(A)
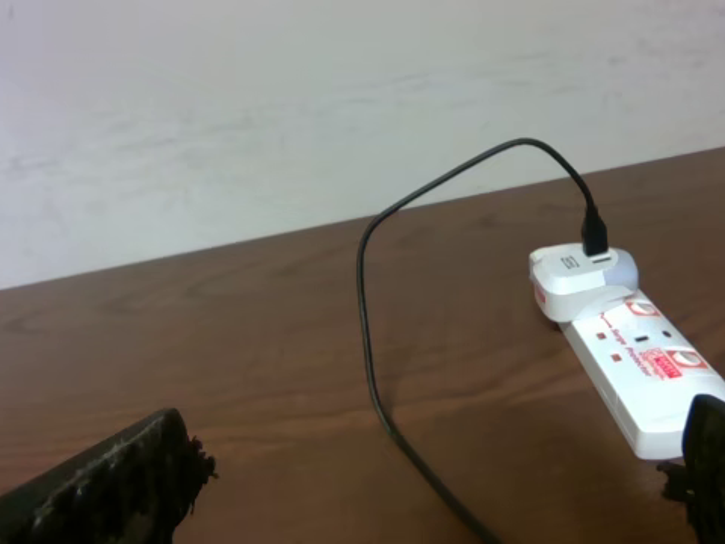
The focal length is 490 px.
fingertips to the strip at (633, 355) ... 251 mm
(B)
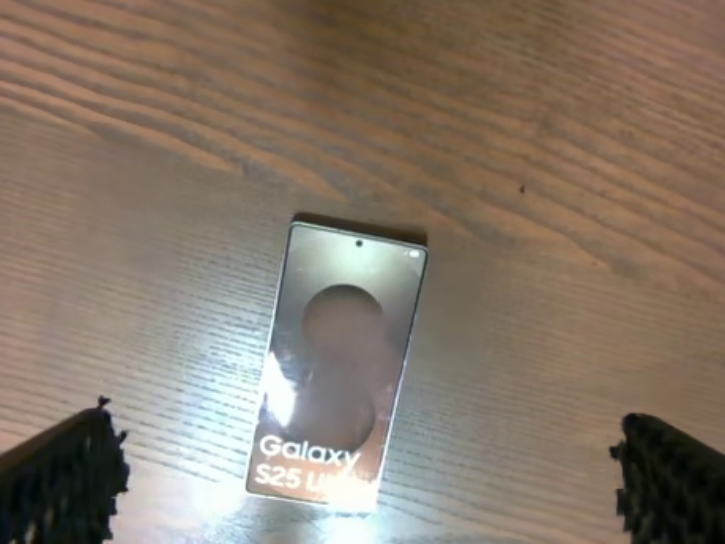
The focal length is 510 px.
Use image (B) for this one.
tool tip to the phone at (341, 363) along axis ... 164 mm
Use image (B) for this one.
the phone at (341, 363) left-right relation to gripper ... left
